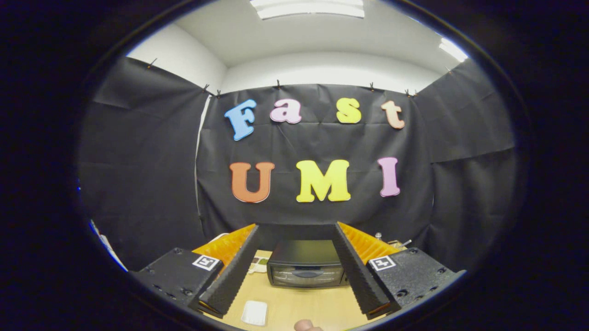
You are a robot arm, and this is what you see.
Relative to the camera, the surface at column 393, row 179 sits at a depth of 878 mm.
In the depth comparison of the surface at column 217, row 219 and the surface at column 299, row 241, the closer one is the surface at column 299, row 241.
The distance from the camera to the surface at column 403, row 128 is 954 mm.
